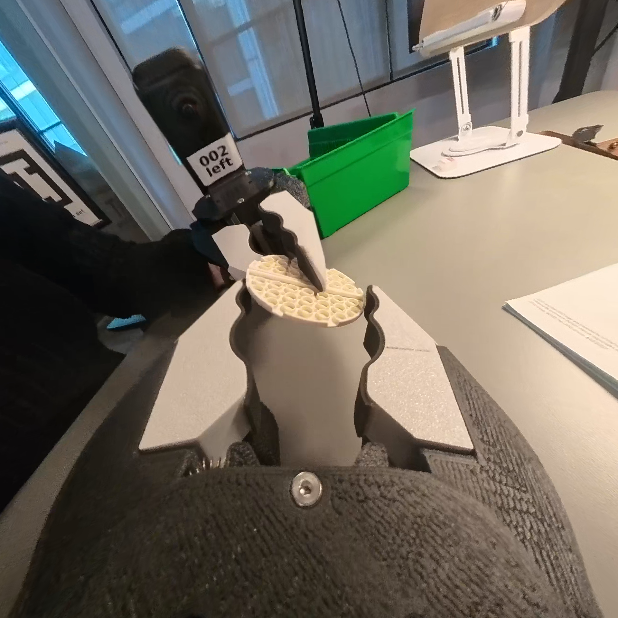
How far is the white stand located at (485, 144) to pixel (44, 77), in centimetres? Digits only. 338.5
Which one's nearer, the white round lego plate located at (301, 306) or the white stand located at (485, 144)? white round lego plate
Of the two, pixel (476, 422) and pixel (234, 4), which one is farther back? pixel (234, 4)
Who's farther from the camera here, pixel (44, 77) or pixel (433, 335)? pixel (44, 77)
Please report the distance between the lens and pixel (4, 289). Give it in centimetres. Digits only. 23.5
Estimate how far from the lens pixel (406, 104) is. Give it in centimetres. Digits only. 225.0
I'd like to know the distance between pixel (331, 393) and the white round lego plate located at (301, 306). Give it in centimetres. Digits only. 8.9
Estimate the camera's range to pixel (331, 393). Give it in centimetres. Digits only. 18.7
